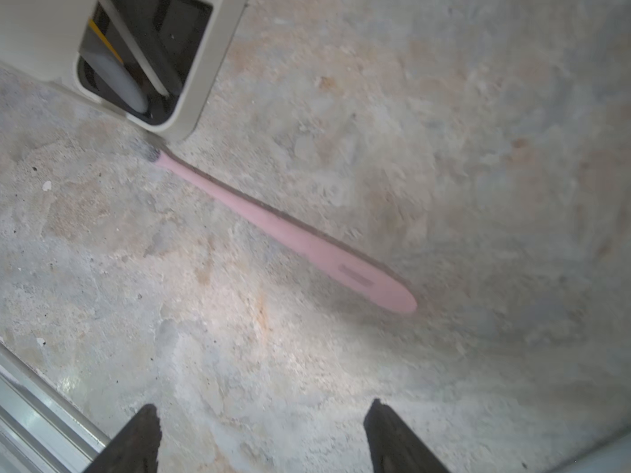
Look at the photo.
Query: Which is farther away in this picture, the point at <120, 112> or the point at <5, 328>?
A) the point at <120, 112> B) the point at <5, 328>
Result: B)
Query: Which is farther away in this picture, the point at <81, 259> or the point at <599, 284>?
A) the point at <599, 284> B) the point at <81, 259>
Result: B)
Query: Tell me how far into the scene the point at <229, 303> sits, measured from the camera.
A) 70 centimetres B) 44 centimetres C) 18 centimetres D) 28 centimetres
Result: C)
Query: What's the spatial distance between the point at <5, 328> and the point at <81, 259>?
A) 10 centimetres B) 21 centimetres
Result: A)
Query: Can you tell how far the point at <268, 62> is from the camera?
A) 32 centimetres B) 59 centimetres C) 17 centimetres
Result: C)
